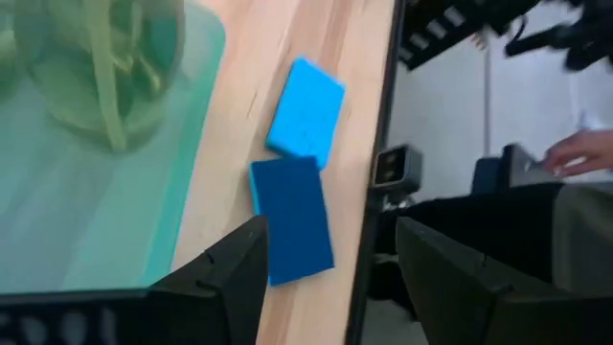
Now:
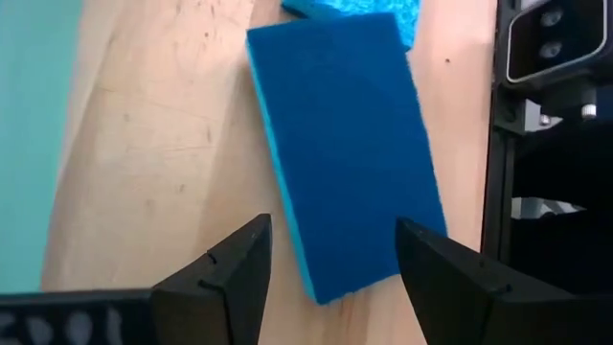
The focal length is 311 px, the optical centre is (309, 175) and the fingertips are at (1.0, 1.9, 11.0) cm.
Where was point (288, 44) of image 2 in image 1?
[267, 169]
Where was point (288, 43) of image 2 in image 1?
[267, 169]
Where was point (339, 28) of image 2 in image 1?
[291, 164]
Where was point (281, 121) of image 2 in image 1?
[263, 206]
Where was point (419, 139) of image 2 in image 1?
[322, 215]
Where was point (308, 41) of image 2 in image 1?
[276, 168]
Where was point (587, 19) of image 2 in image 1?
[402, 163]
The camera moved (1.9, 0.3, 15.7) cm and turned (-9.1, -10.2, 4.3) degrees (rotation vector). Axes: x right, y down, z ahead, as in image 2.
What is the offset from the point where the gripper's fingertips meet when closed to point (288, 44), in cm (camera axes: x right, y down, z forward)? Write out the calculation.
In image 1: (267, 169)
Lens distortion: small
With the camera's turn undone = (267, 169) rotated by (9.1, 10.2, -4.3) degrees = (320, 120)
Disparity in y = 120 - 44 = 76 px
Pixels from centre = 120 - 175 = -55 px
Depth = (focal length * move down - pixels from centre * move ahead) / disparity = (311 * 0.3 - (-55) * 15.7) / 76 = (93.3 - (-863.5)) / 76 = 956.8 / 76 = 12.6 cm
Right of the camera = (x - centre x) * depth / focal length = (288 - 309) * 12.6 / 311 = -0.9 cm
Down from the camera = (y - centre y) * depth / focal length = (44 - 175) * 12.6 / 311 = -5.3 cm
From the fingertips = (right, down, depth) - fingertips = (-0.9, -5.3, 12.6) - (1.0, 1.9, 11.0) = (-1.9, -7.2, 1.6) cm
Is that point where the fingertips would close? no
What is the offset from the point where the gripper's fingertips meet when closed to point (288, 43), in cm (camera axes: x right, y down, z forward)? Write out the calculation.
In image 1: (267, 169)
Lens distortion: small
With the camera's turn undone = (267, 169) rotated by (9.1, 10.2, -4.3) degrees = (320, 120)
Disparity in y = 120 - 43 = 77 px
Pixels from centre = 120 - 175 = -55 px
Depth = (focal length * move down - pixels from centre * move ahead) / disparity = (311 * 0.3 - (-55) * 15.7) / 77 = (93.3 - (-863.5)) / 77 = 956.8 / 77 = 12.4 cm
Right of the camera = (x - centre x) * depth / focal length = (288 - 309) * 12.4 / 311 = -0.8 cm
Down from the camera = (y - centre y) * depth / focal length = (43 - 175) * 12.4 / 311 = -5.3 cm
From the fingertips = (right, down, depth) - fingertips = (-0.8, -5.3, 12.4) - (1.0, 1.9, 11.0) = (-1.8, -7.2, 1.4) cm
Is that point where the fingertips would close? no
